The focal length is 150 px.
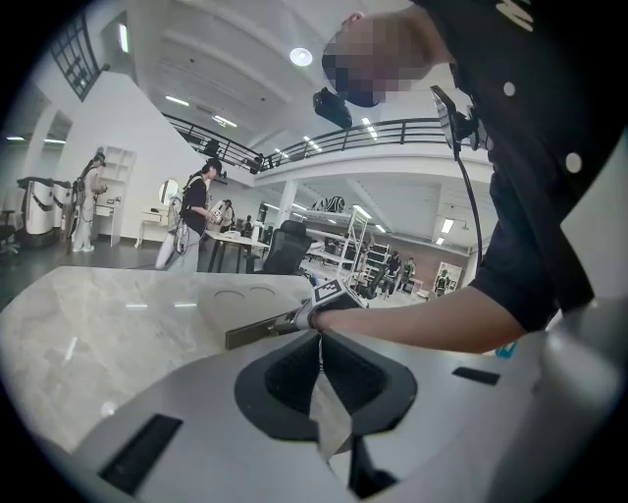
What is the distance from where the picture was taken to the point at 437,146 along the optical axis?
1.435m

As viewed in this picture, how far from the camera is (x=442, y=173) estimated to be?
151.1cm

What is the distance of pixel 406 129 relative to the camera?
1.847 metres

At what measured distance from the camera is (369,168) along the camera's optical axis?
2173mm

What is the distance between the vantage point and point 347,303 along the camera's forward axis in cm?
24.8

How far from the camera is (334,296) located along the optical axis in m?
0.247

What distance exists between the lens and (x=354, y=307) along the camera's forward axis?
24.9 centimetres

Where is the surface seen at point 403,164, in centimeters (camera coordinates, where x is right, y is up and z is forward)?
(130.8, 132.0, 182.0)

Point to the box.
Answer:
(250, 300)

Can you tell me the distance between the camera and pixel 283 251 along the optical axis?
5.690 ft
